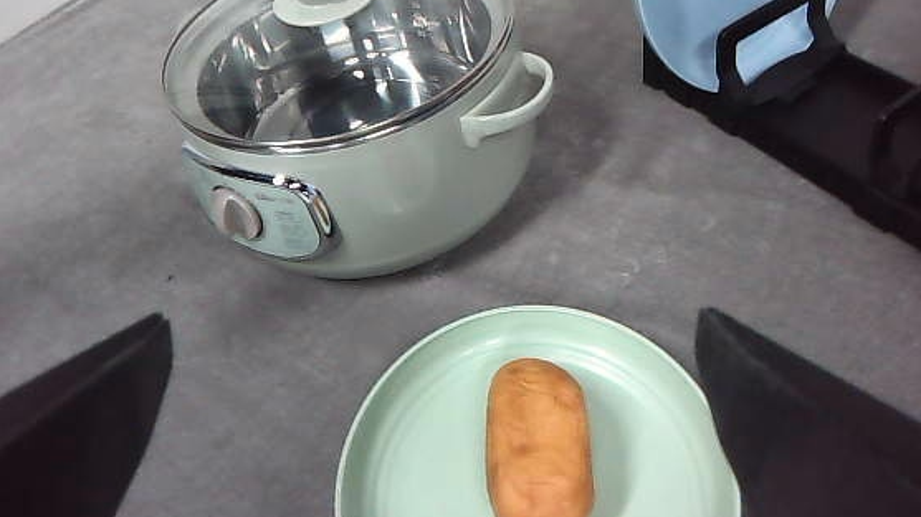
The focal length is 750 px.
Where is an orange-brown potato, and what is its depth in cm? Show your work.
Position in the image: (539, 460)
Edge pixels: (486, 453), (589, 442)
Size in the image = sqrt((589 - 486)**2 + (453 - 442)**2) = 104 px
Real size ~ 5.1 cm
Depth = focal length * real size / size in the image = 750 * 5.1 / 104 = 36.8 cm
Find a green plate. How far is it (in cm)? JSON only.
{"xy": [410, 481], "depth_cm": 40.6}
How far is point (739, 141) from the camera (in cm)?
55.3
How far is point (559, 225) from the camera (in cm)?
52.6
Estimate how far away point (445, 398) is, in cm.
43.4
